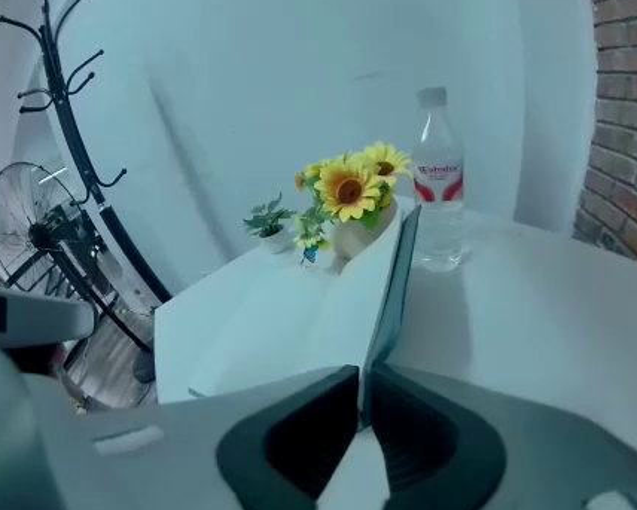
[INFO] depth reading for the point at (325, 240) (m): 0.332
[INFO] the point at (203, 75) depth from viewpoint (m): 0.643
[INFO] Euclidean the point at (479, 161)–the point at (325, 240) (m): 0.546
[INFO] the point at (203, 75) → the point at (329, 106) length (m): 0.478
